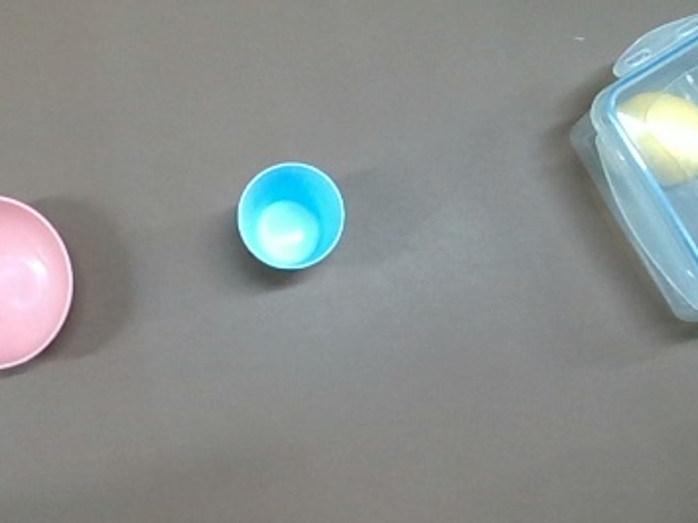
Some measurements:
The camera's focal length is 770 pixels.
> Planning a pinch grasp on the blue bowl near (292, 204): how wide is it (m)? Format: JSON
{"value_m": 0.081}
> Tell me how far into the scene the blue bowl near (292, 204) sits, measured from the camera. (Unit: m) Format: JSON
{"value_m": 0.617}
